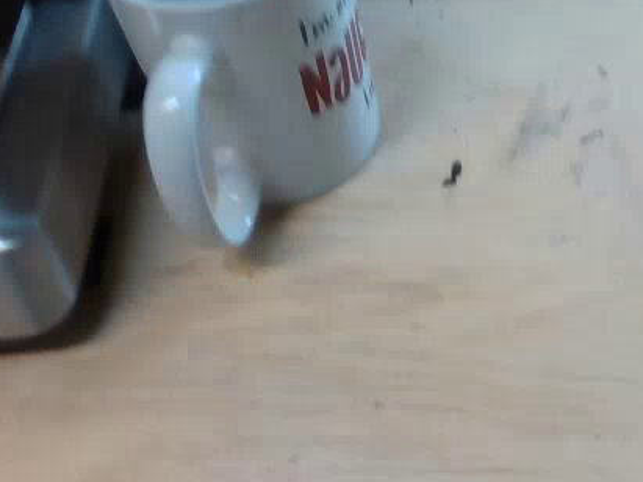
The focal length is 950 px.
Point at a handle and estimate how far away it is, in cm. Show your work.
Location: (205, 182)
Edges: (172, 45), (220, 244)
Span in pixels = sqrt((220 - 172)**2 + (244 - 45)**2) = 205 px
True span ~ 6.5 cm
Depth = focal length * true span / span in pixels = 950 * 6.5 / 205 = 30.1 cm
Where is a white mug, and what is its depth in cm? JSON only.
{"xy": [251, 49], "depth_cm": 30.9}
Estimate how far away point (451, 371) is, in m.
0.32
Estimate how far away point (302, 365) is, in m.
0.33
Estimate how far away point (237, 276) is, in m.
0.36
